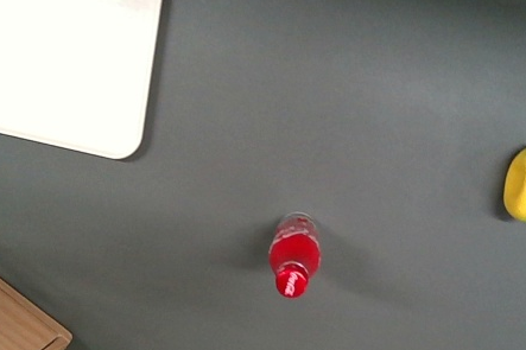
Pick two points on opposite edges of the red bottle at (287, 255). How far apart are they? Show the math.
Actual span: about 4.9 cm
Opposite edges: (270, 255), (319, 255)
Apparent span = 319 - 270 = 49 px
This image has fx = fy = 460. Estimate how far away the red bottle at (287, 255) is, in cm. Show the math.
Distance = focal length * actual span / apparent span = 460 * 4.9 / 49 = 46.0 cm
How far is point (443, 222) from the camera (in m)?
0.56
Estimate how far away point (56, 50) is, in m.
0.54
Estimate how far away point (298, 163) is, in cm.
55.5
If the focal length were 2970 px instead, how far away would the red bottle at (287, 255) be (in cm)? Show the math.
Distance = focal length * actual span / apparent span = 2970 * 4.9 / 49 = 297.0 cm
